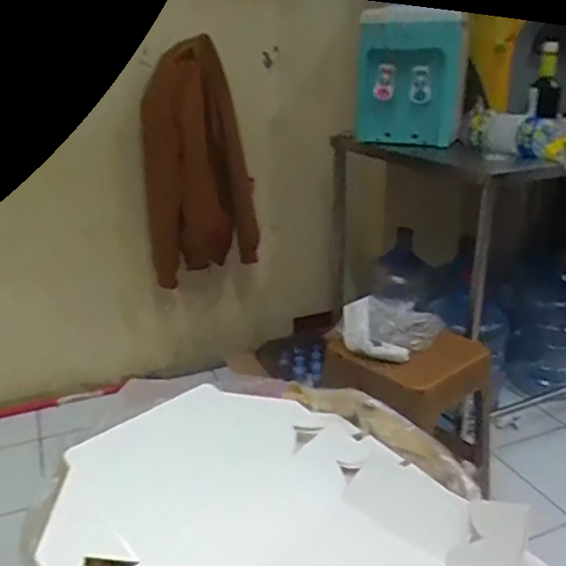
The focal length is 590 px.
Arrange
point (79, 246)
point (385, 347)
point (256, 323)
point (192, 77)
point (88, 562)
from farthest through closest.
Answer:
point (256, 323)
point (79, 246)
point (192, 77)
point (385, 347)
point (88, 562)

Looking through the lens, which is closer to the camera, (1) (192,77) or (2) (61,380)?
(1) (192,77)

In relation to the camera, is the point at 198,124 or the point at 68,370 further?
the point at 68,370

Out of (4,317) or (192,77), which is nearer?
(192,77)

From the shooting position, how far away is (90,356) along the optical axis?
6.302ft

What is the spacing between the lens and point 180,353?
1.99 metres

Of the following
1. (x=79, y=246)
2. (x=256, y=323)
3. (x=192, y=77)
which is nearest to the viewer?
(x=192, y=77)

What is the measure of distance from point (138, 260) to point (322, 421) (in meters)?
1.31

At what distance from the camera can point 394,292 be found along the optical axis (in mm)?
1805

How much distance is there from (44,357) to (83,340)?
13.5cm

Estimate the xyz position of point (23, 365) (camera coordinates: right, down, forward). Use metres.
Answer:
(-0.836, 0.265, 1.914)

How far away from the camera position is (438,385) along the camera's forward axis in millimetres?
1205

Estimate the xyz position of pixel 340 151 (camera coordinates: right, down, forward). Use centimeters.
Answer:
(19.1, -43.5, 195.8)

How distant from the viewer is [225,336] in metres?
2.08

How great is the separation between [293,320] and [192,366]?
1.312 ft

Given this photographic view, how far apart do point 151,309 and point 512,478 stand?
114.3 centimetres

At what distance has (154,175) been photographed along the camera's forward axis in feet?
5.57

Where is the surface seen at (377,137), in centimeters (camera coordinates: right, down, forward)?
(28.8, -44.5, 180.9)

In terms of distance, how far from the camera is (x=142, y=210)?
1.78 meters

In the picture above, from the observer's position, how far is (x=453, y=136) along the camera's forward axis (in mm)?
1713

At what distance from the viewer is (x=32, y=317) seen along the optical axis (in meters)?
1.87

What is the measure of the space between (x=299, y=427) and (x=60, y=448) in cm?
130.7

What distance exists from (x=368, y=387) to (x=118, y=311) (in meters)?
0.91
